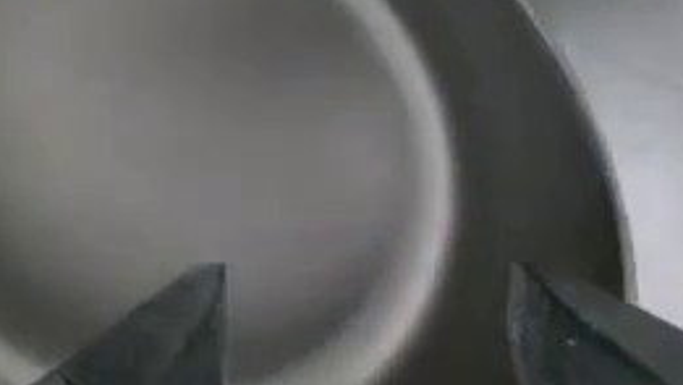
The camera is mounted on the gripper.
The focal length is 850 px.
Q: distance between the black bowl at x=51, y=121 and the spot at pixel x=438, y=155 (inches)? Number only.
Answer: 3.1
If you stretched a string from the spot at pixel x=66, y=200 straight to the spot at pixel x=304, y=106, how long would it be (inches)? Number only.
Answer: 2.2
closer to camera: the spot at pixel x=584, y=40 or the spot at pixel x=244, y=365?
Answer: spot at pixel x=584, y=40
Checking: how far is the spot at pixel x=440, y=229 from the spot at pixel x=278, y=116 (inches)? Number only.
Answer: 1.6
